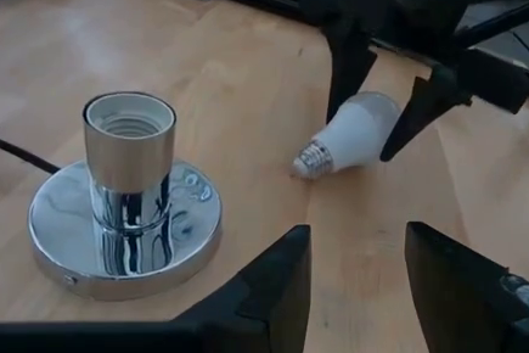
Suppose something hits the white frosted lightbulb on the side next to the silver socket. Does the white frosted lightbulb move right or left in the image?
right

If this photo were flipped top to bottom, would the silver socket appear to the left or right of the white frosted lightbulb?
left

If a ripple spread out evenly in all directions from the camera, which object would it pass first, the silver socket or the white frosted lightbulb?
the silver socket

